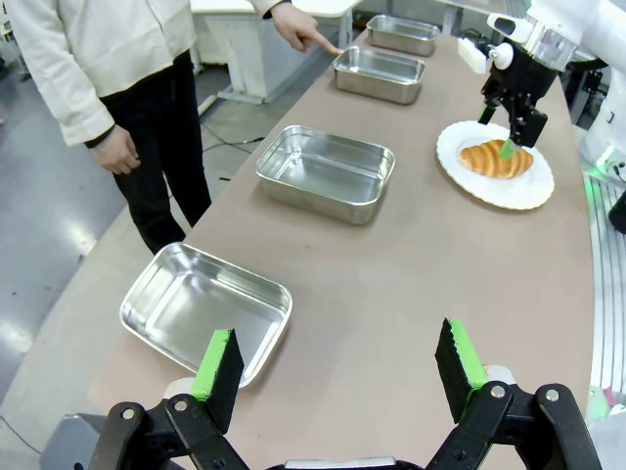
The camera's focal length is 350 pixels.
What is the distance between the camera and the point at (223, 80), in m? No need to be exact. around 2.47 meters
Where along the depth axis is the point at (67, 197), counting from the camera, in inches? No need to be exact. around 72 inches
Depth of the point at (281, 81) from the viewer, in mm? around 2328 millimeters
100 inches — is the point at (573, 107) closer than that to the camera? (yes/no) yes
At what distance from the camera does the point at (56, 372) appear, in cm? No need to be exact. around 122 centimeters
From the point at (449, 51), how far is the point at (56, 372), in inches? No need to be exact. around 76 inches
